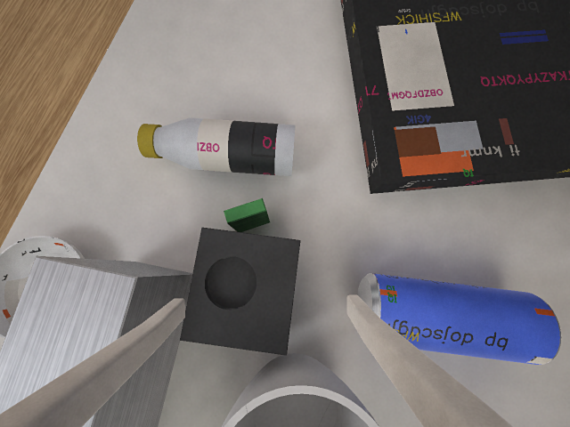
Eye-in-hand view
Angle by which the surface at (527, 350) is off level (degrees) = 33°
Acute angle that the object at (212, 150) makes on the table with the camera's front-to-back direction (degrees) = 86°
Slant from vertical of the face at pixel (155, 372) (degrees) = 0°
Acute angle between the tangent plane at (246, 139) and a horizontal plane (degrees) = 6°
